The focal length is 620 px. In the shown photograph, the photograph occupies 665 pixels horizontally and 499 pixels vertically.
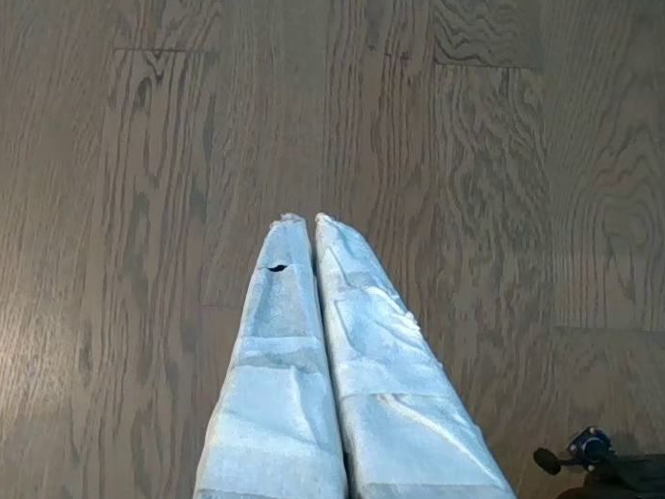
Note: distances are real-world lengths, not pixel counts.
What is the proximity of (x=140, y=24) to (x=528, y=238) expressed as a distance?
53.8cm

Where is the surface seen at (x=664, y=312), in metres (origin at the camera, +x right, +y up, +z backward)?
(0.368, -0.072, -0.742)

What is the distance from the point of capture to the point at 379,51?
78.7 cm

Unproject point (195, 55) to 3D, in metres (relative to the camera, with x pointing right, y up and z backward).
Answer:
(-0.173, 0.240, -0.760)

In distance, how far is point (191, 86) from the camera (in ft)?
2.460

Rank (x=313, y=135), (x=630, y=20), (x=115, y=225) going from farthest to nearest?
1. (x=630, y=20)
2. (x=313, y=135)
3. (x=115, y=225)

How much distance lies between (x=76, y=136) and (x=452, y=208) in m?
0.455

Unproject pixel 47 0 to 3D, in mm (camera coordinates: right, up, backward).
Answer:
(-365, 319, -759)

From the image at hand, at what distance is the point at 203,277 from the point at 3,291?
23.0 cm

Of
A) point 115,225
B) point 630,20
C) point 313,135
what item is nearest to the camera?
point 115,225

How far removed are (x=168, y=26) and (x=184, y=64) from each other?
58 mm

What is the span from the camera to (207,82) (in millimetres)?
754

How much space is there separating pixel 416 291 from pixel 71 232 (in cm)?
40.4

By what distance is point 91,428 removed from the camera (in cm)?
64.0

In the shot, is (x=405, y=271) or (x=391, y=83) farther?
(x=391, y=83)

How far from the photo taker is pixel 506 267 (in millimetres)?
736

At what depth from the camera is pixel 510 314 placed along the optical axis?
72.3 cm

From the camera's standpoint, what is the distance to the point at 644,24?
83.2 cm

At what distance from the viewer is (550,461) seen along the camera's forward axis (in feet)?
2.047

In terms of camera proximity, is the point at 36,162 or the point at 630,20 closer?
the point at 36,162

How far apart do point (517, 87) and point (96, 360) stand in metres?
0.595

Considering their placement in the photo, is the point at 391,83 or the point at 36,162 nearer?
the point at 36,162

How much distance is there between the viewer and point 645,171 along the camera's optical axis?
30.79 inches
